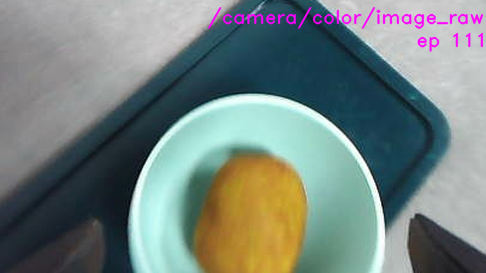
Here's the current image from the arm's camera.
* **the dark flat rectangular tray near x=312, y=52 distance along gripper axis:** 24.8 centimeters
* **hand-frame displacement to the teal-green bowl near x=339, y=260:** 4.1 centimeters right; 10.3 centimeters down; 12.9 centimeters forward
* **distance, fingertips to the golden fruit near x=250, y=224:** 14.6 centimeters
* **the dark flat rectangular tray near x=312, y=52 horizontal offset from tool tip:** 3.5 centimeters right
